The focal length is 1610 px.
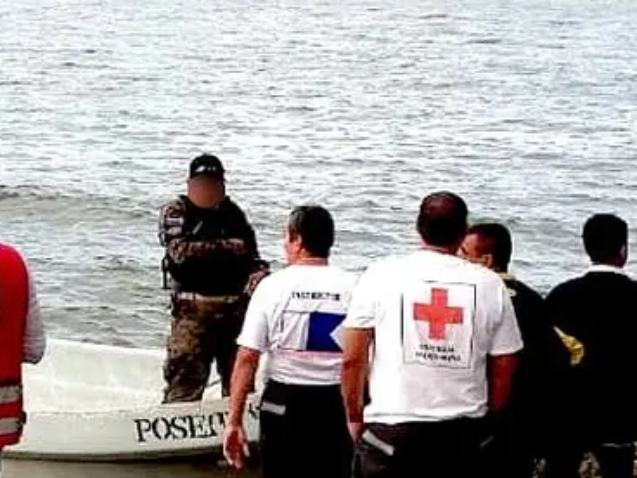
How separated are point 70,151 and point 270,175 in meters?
5.35

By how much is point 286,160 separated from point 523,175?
485 centimetres

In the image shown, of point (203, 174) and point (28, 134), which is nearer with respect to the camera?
point (203, 174)

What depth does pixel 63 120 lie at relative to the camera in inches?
1596

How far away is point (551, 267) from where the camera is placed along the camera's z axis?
22866mm

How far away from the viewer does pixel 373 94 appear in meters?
51.6

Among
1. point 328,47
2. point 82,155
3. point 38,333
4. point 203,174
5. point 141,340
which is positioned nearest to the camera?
point 38,333

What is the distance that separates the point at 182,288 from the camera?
29.9 feet

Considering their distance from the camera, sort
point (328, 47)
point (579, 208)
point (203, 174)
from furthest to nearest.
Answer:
point (328, 47), point (579, 208), point (203, 174)

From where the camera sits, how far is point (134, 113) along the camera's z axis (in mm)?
42642

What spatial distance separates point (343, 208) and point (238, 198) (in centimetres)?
190

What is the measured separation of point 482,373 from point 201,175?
8.52ft

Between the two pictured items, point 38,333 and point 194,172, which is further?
point 194,172

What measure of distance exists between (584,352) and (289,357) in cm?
136

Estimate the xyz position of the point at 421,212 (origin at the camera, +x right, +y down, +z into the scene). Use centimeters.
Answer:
(42, -11, 675)

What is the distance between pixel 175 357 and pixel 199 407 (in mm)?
343

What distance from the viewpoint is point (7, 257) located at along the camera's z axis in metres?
6.15

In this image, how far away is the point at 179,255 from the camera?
8.93 meters

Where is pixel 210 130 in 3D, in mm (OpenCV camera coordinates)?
(-2635, -2636, 39285)

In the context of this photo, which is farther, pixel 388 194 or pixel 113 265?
pixel 388 194

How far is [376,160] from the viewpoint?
34156 millimetres

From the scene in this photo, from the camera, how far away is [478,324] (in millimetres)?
6562

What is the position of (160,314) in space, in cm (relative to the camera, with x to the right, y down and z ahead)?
(-190, 90, 1925)
